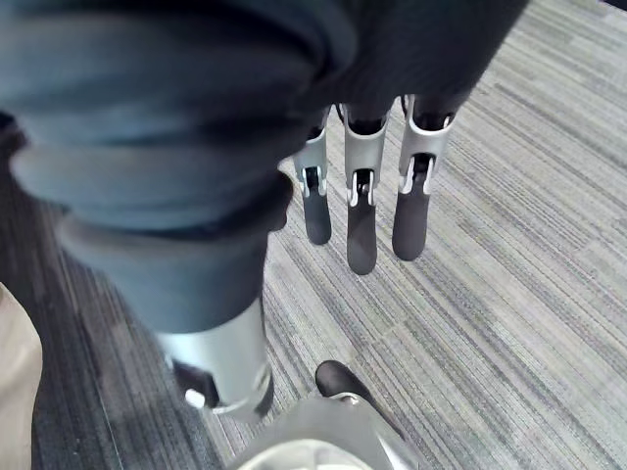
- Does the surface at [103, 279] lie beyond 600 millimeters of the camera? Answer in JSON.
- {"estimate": true}
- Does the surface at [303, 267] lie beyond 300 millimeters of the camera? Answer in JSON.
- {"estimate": true}
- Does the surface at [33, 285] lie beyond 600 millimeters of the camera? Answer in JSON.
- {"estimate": true}
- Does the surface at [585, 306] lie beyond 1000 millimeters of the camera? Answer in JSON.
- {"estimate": false}
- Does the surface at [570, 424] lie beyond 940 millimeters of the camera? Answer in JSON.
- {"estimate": false}
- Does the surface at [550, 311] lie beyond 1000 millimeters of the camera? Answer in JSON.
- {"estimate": false}
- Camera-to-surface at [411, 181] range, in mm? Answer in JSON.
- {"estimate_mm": 130}
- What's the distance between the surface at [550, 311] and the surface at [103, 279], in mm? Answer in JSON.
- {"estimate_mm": 929}
